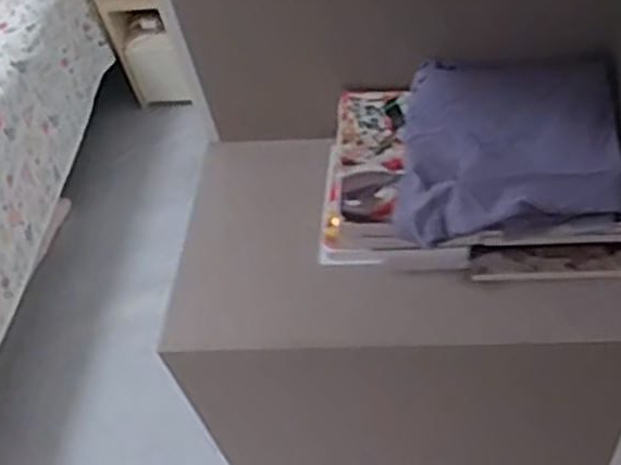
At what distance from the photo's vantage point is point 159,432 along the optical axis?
66.44 inches

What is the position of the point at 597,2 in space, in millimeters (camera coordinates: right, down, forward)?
(335, -267, 845)

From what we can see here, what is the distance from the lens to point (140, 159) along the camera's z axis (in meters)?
2.372

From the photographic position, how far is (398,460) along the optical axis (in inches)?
40.84

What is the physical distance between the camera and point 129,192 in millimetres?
2274

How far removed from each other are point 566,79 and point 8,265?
4.441 feet

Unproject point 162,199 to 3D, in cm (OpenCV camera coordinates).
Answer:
(-42.9, -9.4, 224.7)

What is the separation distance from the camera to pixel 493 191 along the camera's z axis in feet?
2.671

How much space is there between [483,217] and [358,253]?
0.158m

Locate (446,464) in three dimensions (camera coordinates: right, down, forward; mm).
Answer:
(198, 337, 1036)

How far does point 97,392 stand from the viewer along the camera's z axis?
5.808 ft

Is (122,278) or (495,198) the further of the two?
(122,278)

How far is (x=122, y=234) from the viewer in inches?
85.27

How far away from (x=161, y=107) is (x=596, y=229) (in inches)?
76.11

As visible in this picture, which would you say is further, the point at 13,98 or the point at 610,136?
the point at 13,98

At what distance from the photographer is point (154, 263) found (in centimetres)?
203.0

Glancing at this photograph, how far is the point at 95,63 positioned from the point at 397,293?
163.3 centimetres

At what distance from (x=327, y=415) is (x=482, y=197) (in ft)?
1.179

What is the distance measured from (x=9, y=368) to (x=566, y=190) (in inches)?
58.44

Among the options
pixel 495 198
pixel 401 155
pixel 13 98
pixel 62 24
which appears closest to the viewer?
pixel 495 198

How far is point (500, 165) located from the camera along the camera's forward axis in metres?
0.836

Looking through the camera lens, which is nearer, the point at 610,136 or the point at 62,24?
the point at 610,136

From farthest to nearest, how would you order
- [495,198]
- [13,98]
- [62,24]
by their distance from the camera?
[62,24] → [13,98] → [495,198]
